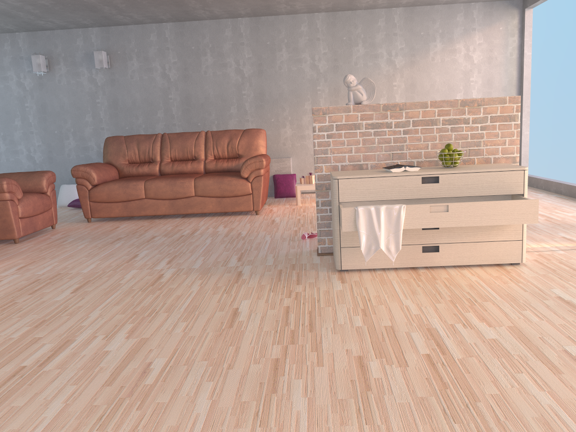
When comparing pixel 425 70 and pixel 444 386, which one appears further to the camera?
pixel 425 70

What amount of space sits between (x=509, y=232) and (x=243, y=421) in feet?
7.18

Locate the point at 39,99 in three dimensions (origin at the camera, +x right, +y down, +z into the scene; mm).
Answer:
(-3575, -1676, 7164)

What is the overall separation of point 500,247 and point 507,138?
817 millimetres

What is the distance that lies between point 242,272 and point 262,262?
0.87ft

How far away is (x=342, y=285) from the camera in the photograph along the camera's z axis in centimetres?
291

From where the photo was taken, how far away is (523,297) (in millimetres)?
2559

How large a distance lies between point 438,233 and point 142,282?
6.23ft

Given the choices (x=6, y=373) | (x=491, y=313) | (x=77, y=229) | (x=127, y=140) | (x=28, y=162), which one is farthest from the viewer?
(x=28, y=162)

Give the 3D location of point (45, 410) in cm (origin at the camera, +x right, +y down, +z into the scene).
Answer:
(-83, 67, 172)

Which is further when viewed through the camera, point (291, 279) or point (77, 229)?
point (77, 229)

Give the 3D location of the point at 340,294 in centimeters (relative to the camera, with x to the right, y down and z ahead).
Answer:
(29, 43, 275)

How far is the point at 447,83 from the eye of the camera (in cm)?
688

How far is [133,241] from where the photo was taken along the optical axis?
4.51m

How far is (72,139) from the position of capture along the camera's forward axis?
7.24 m

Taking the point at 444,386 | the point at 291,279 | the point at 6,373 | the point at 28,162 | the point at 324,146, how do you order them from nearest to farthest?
the point at 444,386 < the point at 6,373 < the point at 291,279 < the point at 324,146 < the point at 28,162

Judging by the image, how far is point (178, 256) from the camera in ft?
12.6

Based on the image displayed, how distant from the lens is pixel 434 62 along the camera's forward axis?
6.84 metres

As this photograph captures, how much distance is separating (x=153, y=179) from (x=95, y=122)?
224cm

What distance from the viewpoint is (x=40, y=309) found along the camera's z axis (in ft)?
9.08

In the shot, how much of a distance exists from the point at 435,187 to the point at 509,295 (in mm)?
783

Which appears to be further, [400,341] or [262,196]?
[262,196]

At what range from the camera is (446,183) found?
3040 mm
